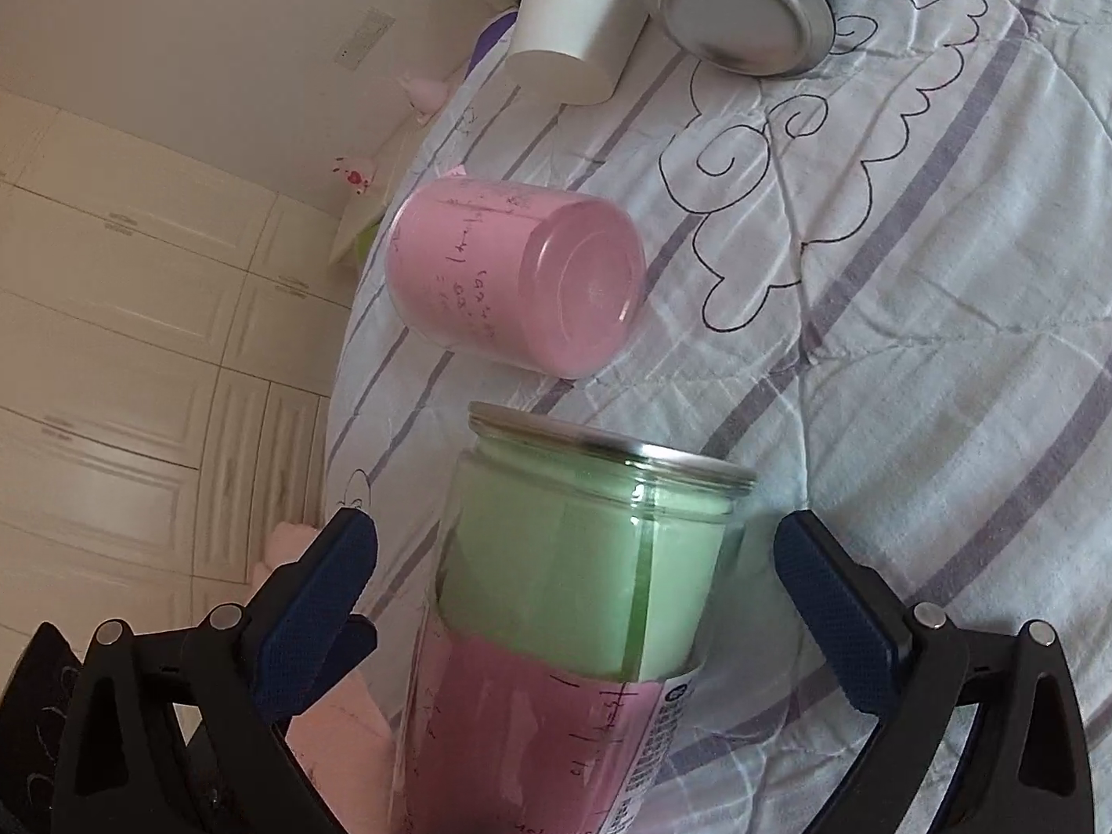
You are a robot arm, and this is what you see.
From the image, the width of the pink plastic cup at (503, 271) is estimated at 2 inches.
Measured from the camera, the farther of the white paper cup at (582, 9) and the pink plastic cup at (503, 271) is the white paper cup.
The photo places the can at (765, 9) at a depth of 4 inches.
